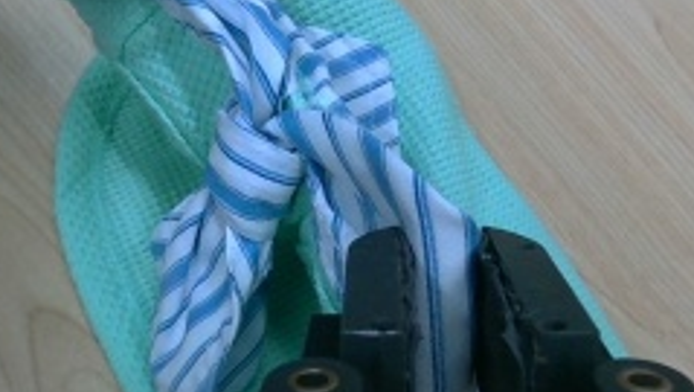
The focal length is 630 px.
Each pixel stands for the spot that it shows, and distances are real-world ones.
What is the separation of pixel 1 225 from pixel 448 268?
13.5cm

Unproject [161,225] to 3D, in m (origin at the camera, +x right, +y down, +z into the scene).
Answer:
(-0.037, 0.006, 0.127)

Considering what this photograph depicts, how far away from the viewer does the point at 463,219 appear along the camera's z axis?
0.091 meters

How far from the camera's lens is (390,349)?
0.232 ft

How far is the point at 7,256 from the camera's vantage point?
17.0cm

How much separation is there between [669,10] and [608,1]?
2.5cm

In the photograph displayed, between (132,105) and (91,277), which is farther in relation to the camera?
(132,105)

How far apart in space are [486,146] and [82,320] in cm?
12.7

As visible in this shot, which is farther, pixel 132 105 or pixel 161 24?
pixel 132 105

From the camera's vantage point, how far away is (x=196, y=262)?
0.376 ft

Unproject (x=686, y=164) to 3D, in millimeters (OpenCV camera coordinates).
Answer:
(114, -11, 206)

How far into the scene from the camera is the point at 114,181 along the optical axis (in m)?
0.180

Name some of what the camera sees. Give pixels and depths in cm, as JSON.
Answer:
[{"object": "towel", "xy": [97, 166], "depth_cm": 18.0}, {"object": "striped cloth", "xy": [300, 97], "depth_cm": 10.6}]

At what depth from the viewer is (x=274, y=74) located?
0.108 meters

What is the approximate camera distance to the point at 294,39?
113 millimetres

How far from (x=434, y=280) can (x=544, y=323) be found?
2.3 cm

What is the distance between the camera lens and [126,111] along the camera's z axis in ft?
0.622
